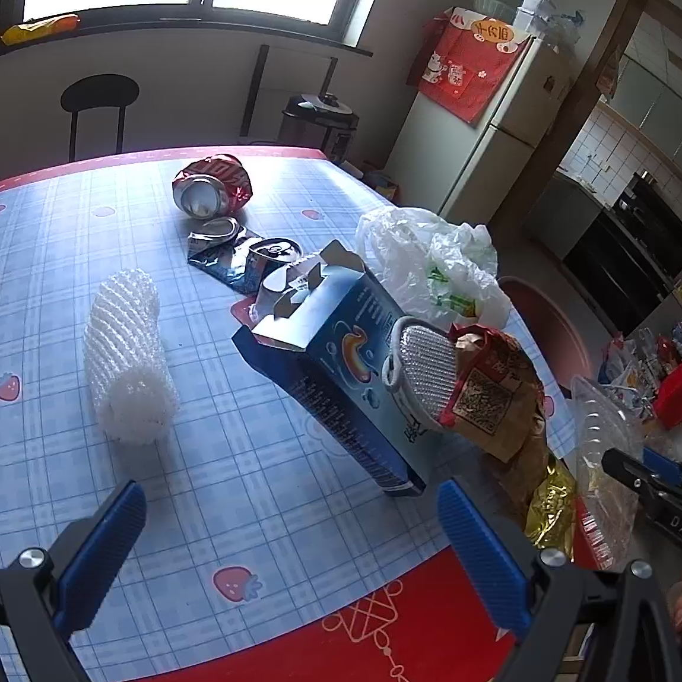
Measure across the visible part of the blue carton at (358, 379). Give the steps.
Real span: about 16.3 cm
Edges: (289, 292), (431, 470)
Apparent span = sqrt((431 - 289)^2 + (470 - 292)^2) = 228 px
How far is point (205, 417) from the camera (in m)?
0.267
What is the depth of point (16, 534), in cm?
18.0
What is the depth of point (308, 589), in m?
0.217
